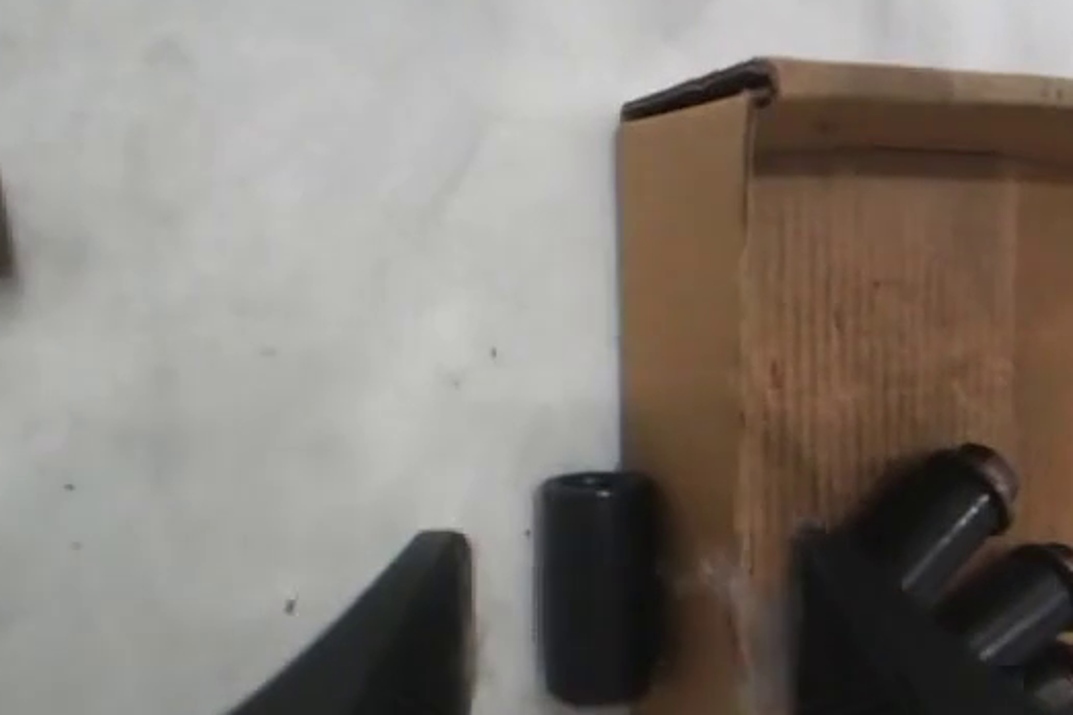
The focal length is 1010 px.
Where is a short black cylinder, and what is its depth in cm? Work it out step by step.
Position in the image: (598, 518)
Edge pixels: (599, 472), (599, 705)
Apparent size = 705 - 472 = 233 px
Actual size ≈ 3.6 cm
Depth = focal length × actual size / apparent size = 1010 × 3.6 / 233 = 15.6 cm
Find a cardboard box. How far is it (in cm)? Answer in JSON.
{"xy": [886, 264], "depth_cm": 21.0}
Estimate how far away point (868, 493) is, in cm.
20.8
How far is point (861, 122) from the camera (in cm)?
16.9
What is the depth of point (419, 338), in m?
0.156
